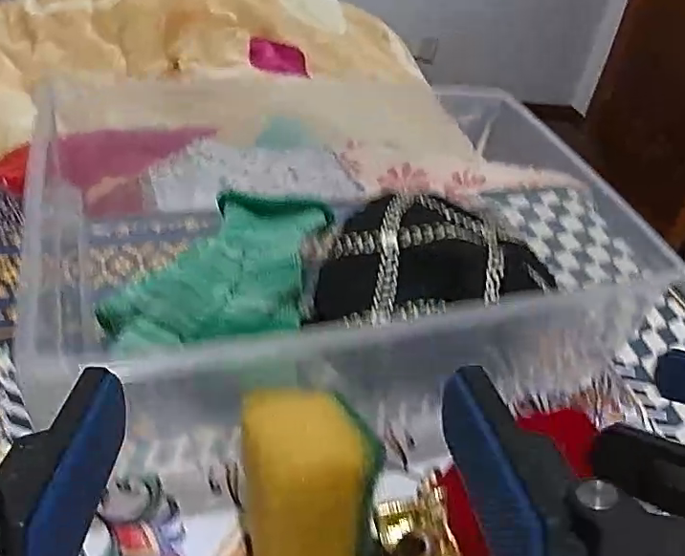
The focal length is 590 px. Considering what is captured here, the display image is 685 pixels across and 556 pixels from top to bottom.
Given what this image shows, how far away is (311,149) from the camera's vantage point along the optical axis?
30.9cm

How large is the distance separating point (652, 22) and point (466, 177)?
2124 mm

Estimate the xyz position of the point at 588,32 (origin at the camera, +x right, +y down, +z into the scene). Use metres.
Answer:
(1.052, -0.996, 2.149)

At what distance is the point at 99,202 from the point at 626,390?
28.6 cm

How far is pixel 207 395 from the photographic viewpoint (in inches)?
6.26

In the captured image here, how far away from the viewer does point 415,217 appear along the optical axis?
27.5cm

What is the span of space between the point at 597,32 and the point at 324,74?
193.1 cm

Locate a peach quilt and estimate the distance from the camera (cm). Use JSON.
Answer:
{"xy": [181, 40], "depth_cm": 69.8}

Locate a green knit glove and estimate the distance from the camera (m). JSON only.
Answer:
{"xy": [217, 279], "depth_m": 0.224}

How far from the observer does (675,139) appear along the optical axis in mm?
1902

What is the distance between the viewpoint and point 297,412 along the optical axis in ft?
0.517

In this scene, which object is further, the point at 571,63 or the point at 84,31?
the point at 571,63

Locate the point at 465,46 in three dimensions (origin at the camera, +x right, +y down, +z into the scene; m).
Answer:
(0.452, -0.816, 1.954)

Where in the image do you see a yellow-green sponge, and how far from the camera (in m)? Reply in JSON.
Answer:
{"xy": [300, 499], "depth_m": 0.143}

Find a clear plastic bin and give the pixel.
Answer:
(515, 346)

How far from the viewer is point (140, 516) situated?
0.593ft

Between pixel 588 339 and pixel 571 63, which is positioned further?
pixel 571 63

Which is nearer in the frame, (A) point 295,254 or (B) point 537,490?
(B) point 537,490

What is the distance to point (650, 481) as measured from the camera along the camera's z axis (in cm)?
13.1

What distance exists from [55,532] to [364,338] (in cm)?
10.5

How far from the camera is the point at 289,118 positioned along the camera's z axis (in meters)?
0.291
